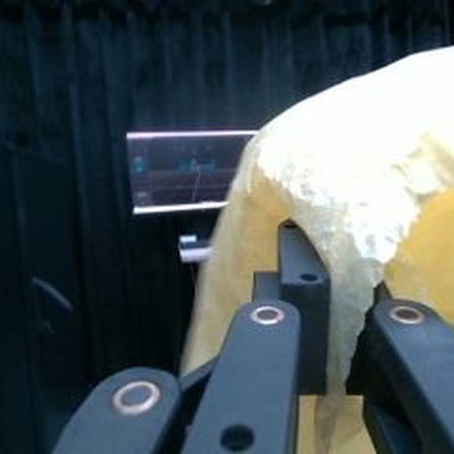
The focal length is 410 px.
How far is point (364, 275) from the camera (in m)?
0.079
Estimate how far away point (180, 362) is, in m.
2.010
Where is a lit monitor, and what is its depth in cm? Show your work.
Location: (186, 171)
Opposite edges: (190, 131), (194, 209)
Size in pixels = √((194 − 190)² + (209 − 131)²) = 78 px
Actual size ≈ 34.2 cm
Distance from the camera = focal length × actual size / size in pixels = 410 × 34.2 / 78 = 179.8 cm
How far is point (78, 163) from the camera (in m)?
1.931
